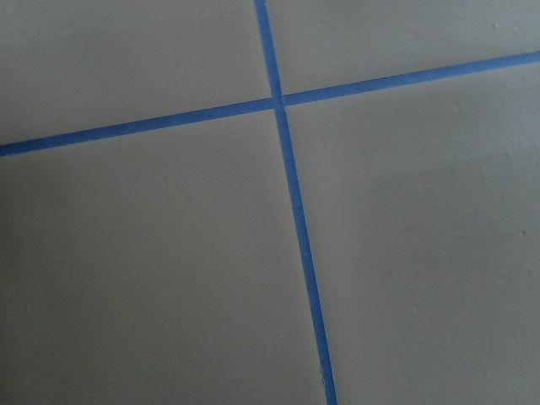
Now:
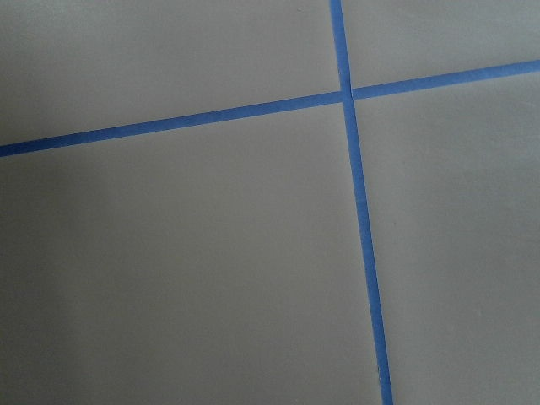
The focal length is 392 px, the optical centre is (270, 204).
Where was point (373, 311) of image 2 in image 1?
[313, 313]
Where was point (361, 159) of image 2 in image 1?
[295, 164]
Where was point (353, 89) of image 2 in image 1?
[284, 95]
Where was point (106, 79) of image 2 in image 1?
[28, 89]
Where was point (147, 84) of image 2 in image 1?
[72, 94]
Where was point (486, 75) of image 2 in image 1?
[409, 80]
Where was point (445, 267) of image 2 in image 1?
[380, 266]
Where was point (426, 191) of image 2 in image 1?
[358, 193]
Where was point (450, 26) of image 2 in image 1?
[373, 33]
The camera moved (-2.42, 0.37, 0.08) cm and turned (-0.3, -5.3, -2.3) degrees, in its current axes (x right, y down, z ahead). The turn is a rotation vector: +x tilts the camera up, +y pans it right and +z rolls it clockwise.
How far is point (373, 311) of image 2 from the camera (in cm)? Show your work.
Match in image 1: (313, 313)
Lens distortion: small
Corrected for the turn = (313, 313) rotated by (0.3, 5.3, 2.3) degrees = (346, 315)
Disparity in x = 346 - 373 = -27 px
Pixels from centre = 346 - 270 = 76 px
Depth = (focal length * move right - pixels from centre * move ahead) / disparity = (392 * (-2.42) - 76 * 0.08) / (-27) = (-948.64 - 6.08) / (-27) = -954.72 / (-27) = 35.4 cm
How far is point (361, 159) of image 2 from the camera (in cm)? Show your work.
Match in image 1: (295, 164)
Lens distortion: small
Corrected for the turn = (295, 164) rotated by (0.3, 5.3, 2.3) degrees = (333, 163)
Disparity in x = 333 - 361 = -28 px
Pixels from centre = 333 - 270 = 63 px
Depth = (focal length * move right - pixels from centre * move ahead) / disparity = (392 * (-2.42) - 63 * 0.08) / (-28) = (-948.64 - 5.04) / (-28) = -953.68 / (-28) = 34.1 cm
